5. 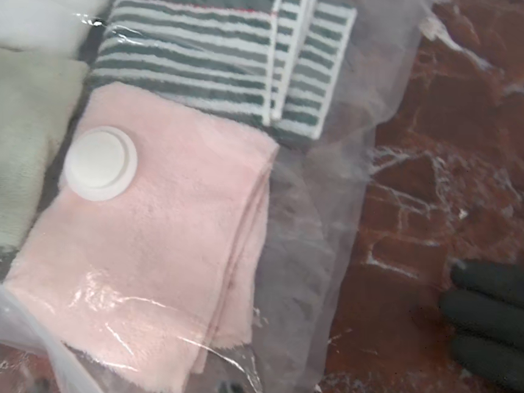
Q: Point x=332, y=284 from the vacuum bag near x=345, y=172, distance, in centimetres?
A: 8.4 cm.
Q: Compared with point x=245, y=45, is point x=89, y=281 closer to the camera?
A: Yes.
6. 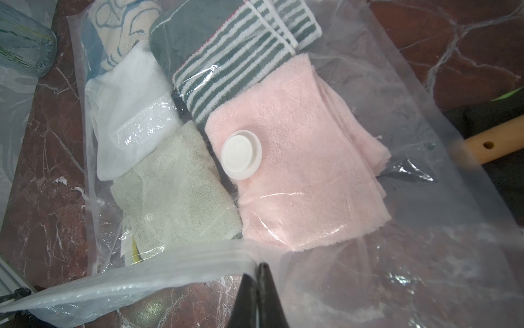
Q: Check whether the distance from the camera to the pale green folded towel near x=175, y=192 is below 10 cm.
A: No.
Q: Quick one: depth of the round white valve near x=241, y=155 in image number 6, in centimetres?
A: 16.9 cm.
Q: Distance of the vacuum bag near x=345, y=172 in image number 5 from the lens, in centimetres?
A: 35.5 cm.
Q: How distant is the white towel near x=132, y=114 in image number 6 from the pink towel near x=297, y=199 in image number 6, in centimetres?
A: 27.4 cm.
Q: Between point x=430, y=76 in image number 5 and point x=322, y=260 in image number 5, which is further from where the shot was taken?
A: Point x=430, y=76 in image number 5.
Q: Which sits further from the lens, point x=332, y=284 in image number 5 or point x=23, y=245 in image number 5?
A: Point x=332, y=284 in image number 5.
